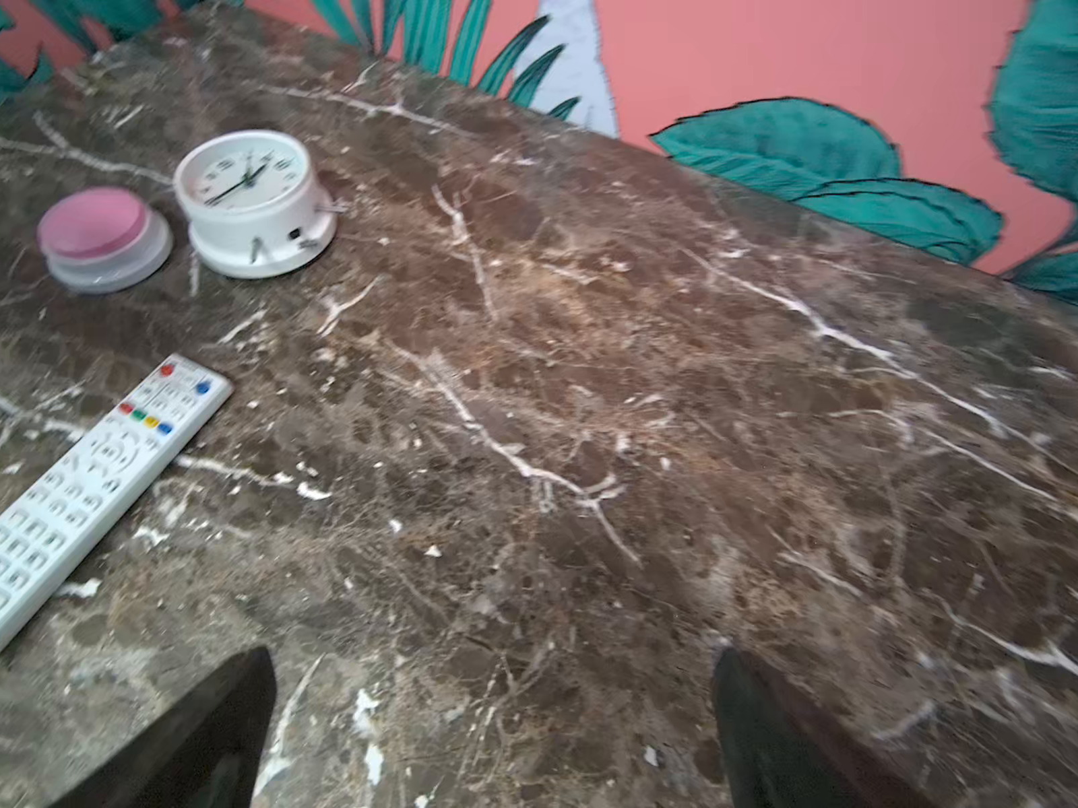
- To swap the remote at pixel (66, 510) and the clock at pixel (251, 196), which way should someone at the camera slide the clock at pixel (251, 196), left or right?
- Left.
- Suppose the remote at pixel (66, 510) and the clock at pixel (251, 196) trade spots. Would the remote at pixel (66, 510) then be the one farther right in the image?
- Yes.
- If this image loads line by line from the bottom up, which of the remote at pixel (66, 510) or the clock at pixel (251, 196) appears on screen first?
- The remote.
